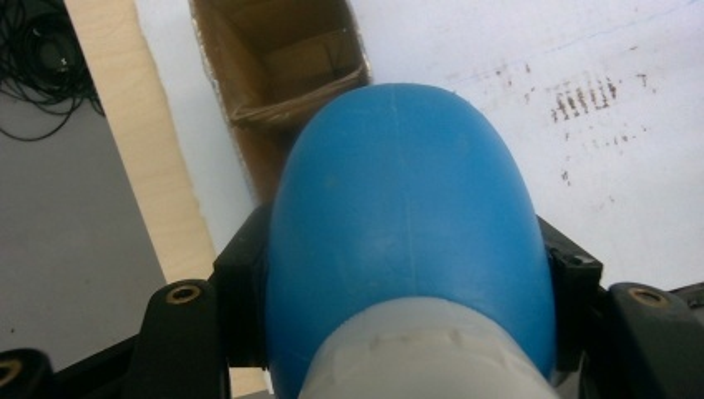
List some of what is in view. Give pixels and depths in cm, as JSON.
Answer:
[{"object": "bottle", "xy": [399, 225], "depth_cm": 6.9}]

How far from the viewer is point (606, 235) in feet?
1.34

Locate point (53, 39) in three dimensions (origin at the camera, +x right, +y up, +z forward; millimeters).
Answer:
(-888, 479, 1065)

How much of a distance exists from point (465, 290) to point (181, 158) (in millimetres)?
441

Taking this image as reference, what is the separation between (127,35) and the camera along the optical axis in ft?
1.40

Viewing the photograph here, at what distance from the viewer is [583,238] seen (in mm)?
409

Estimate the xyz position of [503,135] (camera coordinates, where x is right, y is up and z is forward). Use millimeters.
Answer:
(169, 72, 400)

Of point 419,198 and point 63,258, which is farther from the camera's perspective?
point 63,258

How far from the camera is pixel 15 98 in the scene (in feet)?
3.64

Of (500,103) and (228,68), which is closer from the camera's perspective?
(228,68)

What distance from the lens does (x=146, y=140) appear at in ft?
1.44

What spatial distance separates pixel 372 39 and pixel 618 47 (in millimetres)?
265

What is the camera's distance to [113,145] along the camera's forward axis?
111.9 centimetres

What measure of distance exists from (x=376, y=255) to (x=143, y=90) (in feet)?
1.54

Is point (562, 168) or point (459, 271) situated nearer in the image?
point (459, 271)

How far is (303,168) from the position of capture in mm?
82

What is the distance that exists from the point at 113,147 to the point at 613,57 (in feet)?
4.15

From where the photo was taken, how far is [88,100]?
1103 mm
